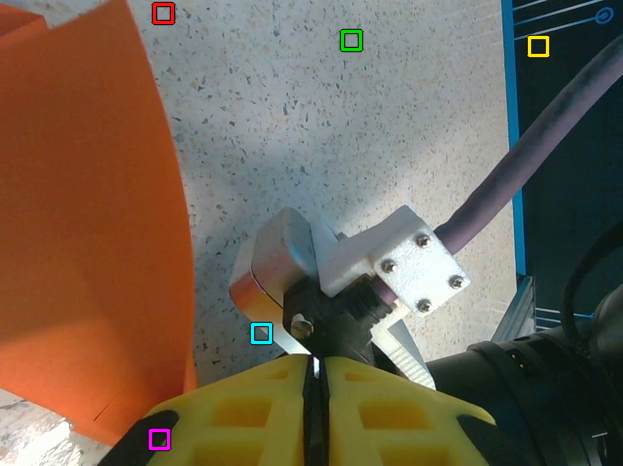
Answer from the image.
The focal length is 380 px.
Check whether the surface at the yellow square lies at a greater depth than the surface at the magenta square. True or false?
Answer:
true
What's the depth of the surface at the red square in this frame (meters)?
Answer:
0.142 meters
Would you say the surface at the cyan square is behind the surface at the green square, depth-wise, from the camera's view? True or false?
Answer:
false
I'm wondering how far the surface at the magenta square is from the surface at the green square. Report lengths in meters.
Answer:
0.233 meters
